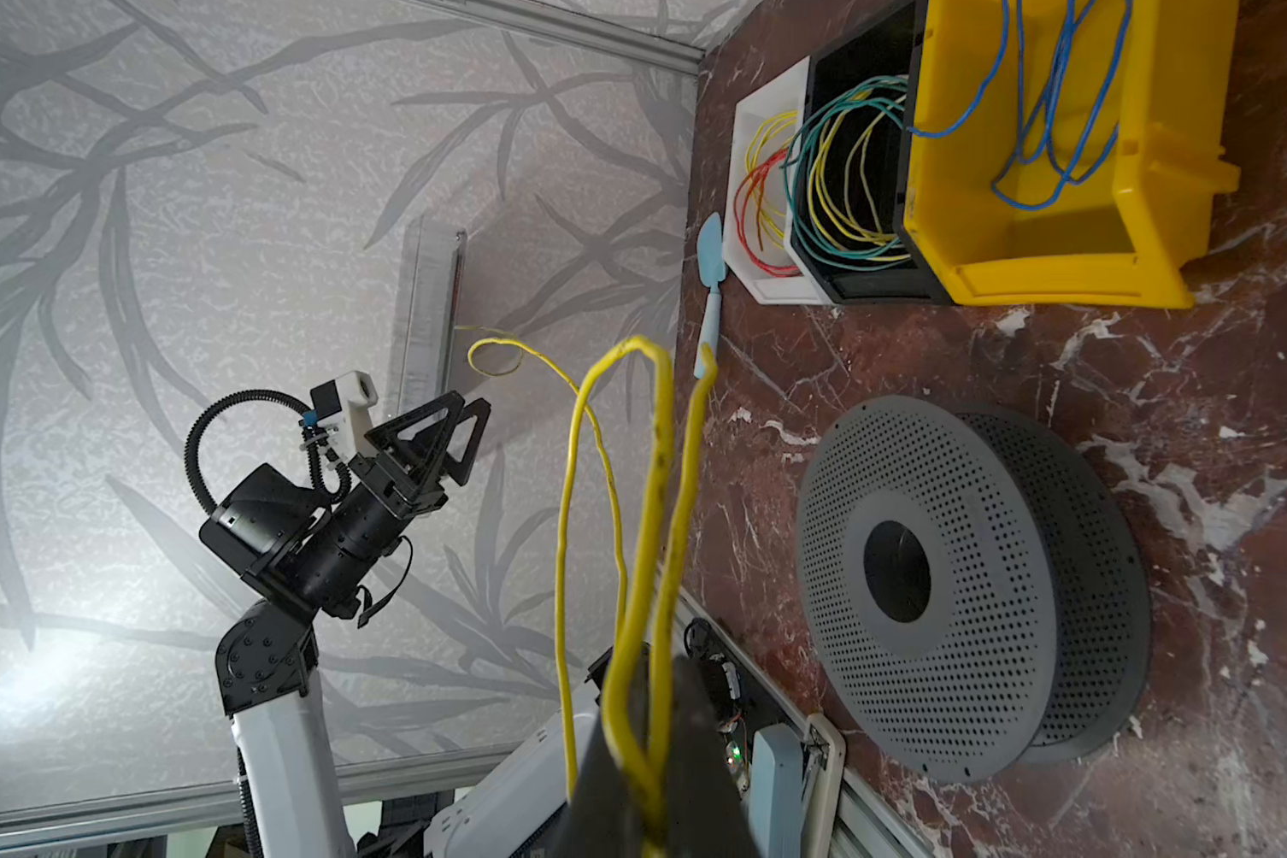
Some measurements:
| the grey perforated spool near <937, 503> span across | 20.1 cm |
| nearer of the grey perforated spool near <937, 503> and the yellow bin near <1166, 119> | the yellow bin |
